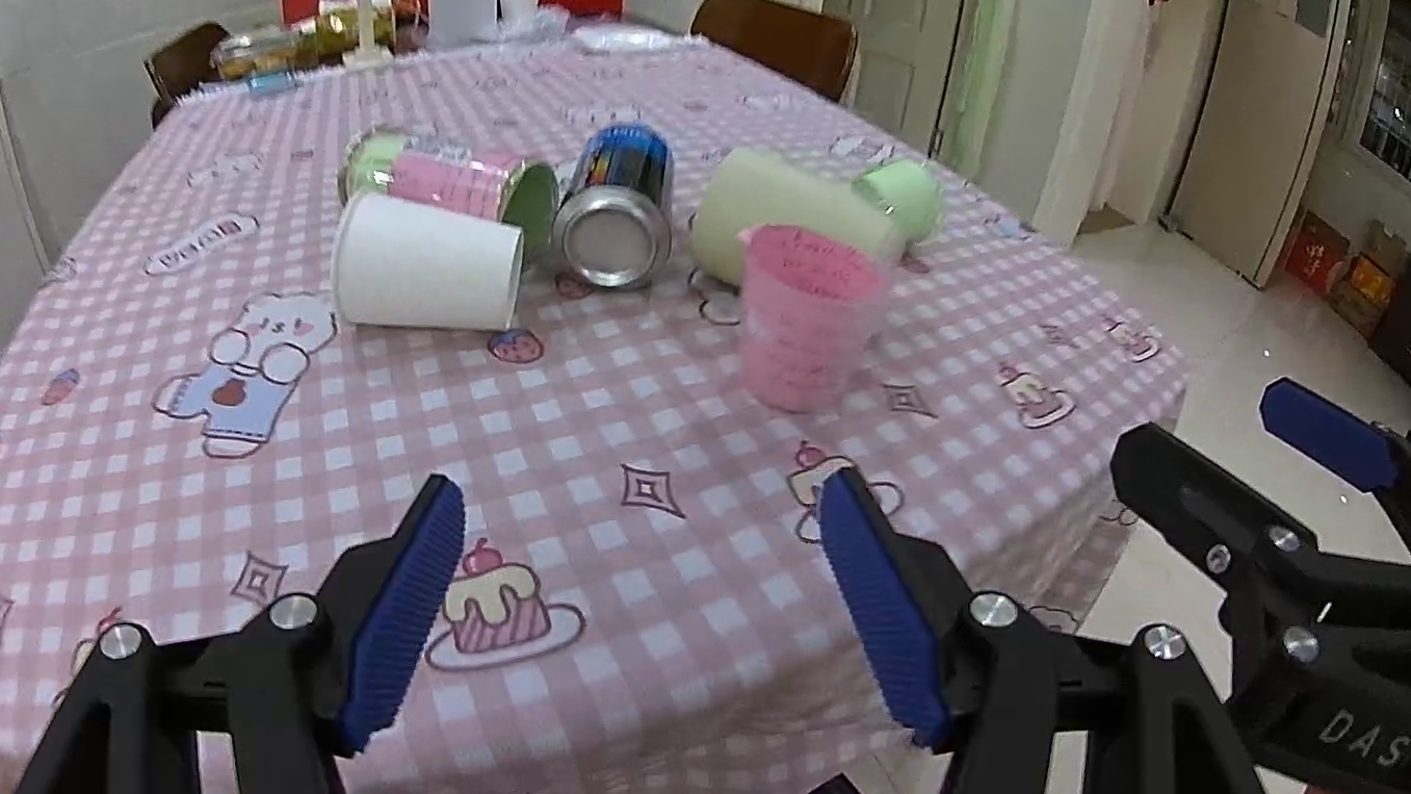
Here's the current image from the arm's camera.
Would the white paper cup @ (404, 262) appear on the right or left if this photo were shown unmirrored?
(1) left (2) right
(1)
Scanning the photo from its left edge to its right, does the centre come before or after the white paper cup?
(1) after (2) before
(1)
